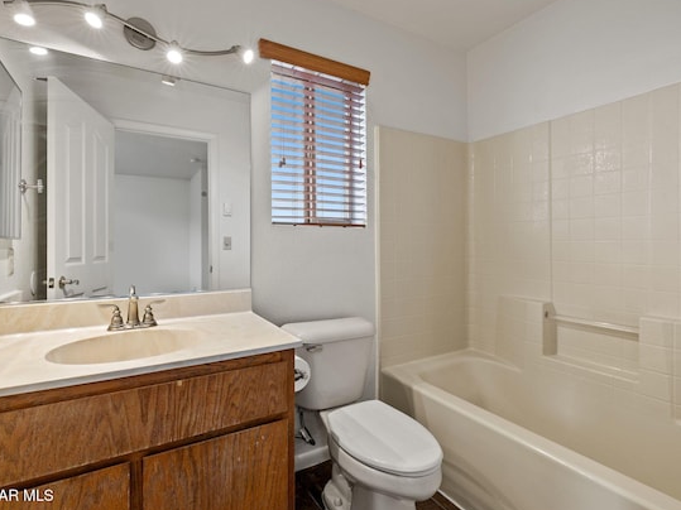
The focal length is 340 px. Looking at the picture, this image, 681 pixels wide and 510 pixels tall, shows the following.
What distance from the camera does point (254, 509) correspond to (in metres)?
1.05

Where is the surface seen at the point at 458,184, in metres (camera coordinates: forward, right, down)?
(2.33, 0.79, -0.47)

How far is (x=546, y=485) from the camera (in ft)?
4.07

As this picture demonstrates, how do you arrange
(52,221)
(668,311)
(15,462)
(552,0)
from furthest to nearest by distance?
1. (552,0)
2. (668,311)
3. (52,221)
4. (15,462)

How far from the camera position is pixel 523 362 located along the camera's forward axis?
2.03 metres

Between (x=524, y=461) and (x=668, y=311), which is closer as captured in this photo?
(x=524, y=461)

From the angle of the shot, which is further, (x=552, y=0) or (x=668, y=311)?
(x=552, y=0)

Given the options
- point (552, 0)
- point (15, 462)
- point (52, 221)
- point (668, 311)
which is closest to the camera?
point (15, 462)

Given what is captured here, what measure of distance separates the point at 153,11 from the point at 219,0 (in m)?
0.30

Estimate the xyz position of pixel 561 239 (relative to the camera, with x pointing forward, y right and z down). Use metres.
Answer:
(1.92, 1.21, -0.09)

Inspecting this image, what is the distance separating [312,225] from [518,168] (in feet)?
4.32

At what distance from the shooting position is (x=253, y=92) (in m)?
1.60

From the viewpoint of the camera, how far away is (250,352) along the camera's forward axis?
1031 mm

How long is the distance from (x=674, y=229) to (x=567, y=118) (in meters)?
0.75

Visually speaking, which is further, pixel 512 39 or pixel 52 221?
pixel 512 39

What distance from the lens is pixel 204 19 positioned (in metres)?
1.49

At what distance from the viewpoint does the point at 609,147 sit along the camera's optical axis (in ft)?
5.68

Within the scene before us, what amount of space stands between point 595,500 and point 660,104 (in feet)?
5.40

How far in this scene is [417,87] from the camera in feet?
7.01

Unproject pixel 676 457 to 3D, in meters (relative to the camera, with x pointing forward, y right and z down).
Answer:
(1.46, 1.38, 0.83)

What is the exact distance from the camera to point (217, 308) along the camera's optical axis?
4.92 ft

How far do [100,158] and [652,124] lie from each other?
2.38m

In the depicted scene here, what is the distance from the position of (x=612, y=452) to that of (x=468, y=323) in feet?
3.13
